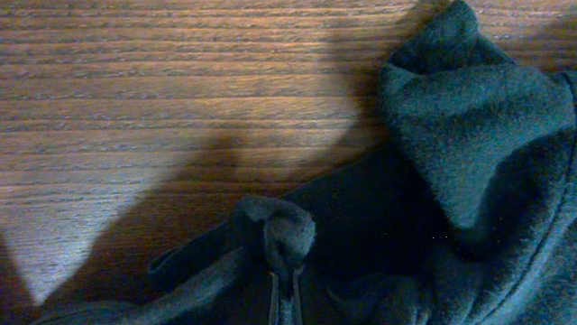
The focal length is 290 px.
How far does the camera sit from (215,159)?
10.7cm

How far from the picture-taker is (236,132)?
4.11 inches

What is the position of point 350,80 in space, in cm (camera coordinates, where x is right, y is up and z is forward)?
(2.1, 2.8, 10.1)

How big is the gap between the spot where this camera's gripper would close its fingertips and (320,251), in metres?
0.019

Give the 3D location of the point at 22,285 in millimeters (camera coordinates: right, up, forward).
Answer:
(-109, -50, 118)

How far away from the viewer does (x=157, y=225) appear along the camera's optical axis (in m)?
0.114

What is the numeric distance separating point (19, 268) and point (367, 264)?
13.7 centimetres

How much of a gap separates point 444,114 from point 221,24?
0.251ft

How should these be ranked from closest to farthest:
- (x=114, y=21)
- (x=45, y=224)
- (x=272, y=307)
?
(x=272, y=307) < (x=114, y=21) < (x=45, y=224)

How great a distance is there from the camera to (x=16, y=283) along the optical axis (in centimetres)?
11.7

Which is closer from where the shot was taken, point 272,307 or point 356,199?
point 272,307

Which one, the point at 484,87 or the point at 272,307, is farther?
the point at 484,87

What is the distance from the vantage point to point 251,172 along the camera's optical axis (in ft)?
0.359

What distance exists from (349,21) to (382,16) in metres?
0.011

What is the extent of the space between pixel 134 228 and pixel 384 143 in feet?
0.331

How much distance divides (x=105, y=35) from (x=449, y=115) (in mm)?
112

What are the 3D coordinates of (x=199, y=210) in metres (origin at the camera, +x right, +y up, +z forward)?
(-0.035, -0.018, 0.113)

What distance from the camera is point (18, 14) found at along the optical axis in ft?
0.289

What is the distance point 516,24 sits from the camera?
99 millimetres

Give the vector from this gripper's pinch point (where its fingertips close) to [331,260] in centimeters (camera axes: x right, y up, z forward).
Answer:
(1.6, -0.3, 1.4)

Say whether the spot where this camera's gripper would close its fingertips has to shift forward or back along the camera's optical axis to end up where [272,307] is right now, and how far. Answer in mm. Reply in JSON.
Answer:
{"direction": "back", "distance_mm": 35}

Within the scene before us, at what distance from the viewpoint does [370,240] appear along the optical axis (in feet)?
0.365

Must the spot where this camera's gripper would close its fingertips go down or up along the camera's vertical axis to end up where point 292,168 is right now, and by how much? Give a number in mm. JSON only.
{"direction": "up", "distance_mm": 32}

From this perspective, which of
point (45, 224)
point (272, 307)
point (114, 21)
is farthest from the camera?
point (45, 224)

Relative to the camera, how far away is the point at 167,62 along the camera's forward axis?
0.095 meters

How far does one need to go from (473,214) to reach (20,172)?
6.22 inches

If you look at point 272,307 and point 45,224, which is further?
point 45,224
